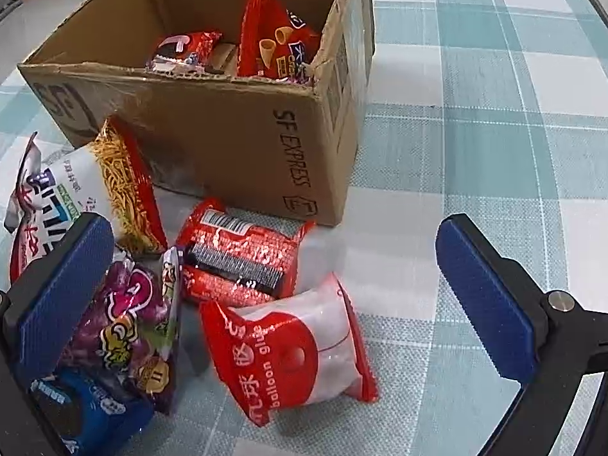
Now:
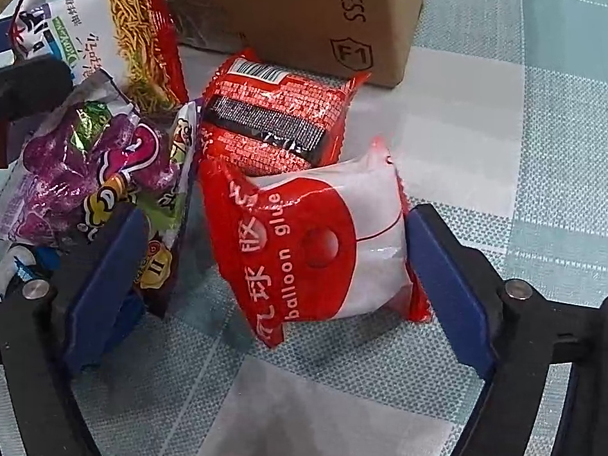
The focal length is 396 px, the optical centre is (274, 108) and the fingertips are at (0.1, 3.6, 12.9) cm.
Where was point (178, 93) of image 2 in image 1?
[158, 236]
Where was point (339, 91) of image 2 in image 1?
[292, 241]
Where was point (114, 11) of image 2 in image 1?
[105, 176]
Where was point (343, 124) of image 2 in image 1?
[296, 265]
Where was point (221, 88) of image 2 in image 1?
[197, 236]
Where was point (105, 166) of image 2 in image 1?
[112, 304]
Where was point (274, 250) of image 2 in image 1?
[259, 363]
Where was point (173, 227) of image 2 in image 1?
[167, 344]
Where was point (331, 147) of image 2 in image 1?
[289, 283]
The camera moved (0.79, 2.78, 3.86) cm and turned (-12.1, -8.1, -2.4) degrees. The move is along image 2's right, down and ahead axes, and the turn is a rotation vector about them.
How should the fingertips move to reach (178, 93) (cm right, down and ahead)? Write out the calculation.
In image 1: (158, 236)
Lens distortion: too large to triangulate
Estimated depth: about 16.2 cm
Right of the camera = (x - centre x) * depth / focal length = (178 - 274) * 16.2 / 396 = -3.9 cm
Down from the camera = (y - centre y) * depth / focal length = (93 - 108) * 16.2 / 396 = -0.6 cm
From the fingertips = (right, down, depth) - fingertips = (-3.9, -0.6, 16.2) - (0.1, 3.6, 12.9) = (-4.0, -4.2, 3.3) cm
If I closed now, would that point be between the fingertips? no
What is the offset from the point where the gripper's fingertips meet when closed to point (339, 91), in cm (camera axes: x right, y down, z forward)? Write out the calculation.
In image 1: (292, 241)
Lens distortion: too large to triangulate
Estimated depth: about 12.8 cm
Right of the camera = (x - centre x) * depth / focal length = (339 - 274) * 12.8 / 396 = 2.1 cm
Down from the camera = (y - centre y) * depth / focal length = (91 - 108) * 12.8 / 396 = -0.5 cm
From the fingertips = (right, down, depth) - fingertips = (2.1, -0.5, 12.8) - (0.1, 3.6, 12.9) = (2.0, -4.1, -0.1) cm
If I closed now, would that point be between the fingertips? no
